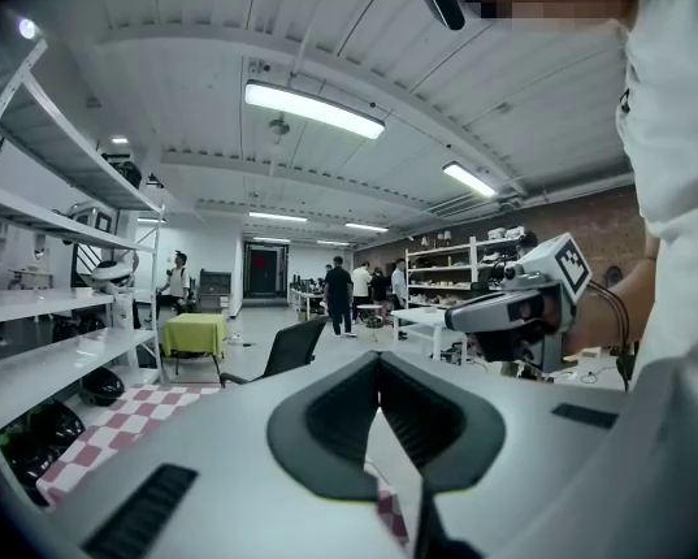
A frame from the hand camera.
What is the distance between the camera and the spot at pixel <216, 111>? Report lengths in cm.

Estimated at 147.2cm.

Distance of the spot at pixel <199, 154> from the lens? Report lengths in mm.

Looks like 2180mm.

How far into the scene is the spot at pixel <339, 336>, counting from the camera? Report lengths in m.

I'd estimate 4.038m.

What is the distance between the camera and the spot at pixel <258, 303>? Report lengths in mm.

Maybe 5151mm.

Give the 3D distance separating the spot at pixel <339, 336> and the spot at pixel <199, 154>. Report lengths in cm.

Best guess: 400.4cm.

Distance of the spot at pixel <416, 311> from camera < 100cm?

no

